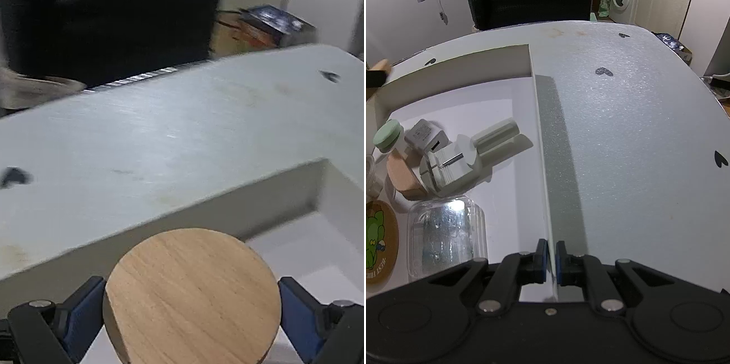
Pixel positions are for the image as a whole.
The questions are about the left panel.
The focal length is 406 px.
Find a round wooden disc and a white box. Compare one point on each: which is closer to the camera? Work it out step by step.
Round wooden disc: pixel (192, 310), depth ≈ 12.5 cm
White box: pixel (348, 199), depth ≈ 29.0 cm
Compare the depths: 12.5 < 29.0
Answer: round wooden disc
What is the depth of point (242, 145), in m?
0.38
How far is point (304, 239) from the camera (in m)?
0.30
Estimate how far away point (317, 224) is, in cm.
31.4
